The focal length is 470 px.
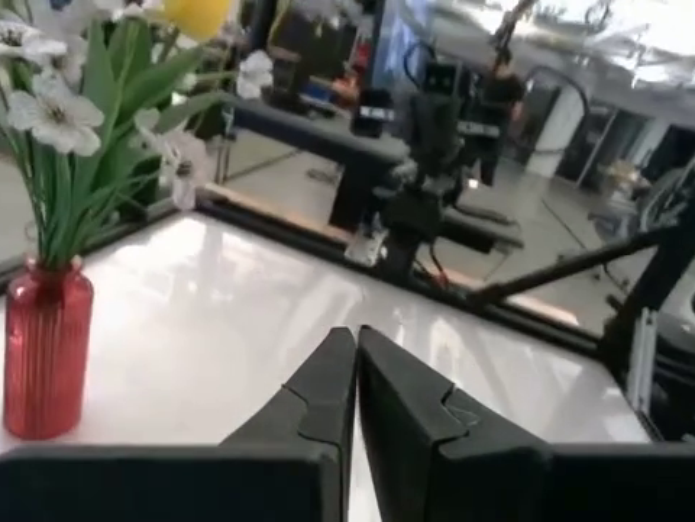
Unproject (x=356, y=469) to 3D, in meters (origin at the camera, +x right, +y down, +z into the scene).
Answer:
(0.007, 0.178, 0.400)

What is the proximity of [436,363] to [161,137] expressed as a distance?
0.46m

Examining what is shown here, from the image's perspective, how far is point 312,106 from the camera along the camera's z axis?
1284mm

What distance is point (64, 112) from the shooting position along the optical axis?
0.654 ft

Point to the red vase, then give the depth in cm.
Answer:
(48, 348), 29.1 cm

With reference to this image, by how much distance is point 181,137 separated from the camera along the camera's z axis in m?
0.24

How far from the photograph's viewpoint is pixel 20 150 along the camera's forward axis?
0.25 meters

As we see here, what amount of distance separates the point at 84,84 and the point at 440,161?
0.45 m

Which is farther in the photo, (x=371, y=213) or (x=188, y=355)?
(x=371, y=213)

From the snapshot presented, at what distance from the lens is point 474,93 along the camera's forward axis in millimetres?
582

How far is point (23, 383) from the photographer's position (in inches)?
11.71

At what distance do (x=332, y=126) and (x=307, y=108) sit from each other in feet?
0.44

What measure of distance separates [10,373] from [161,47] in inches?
9.26

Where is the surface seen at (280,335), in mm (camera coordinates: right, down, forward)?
(-79, 87, 541)

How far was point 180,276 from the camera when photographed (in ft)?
1.92

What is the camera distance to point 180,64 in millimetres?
262

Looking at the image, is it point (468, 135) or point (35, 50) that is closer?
point (35, 50)
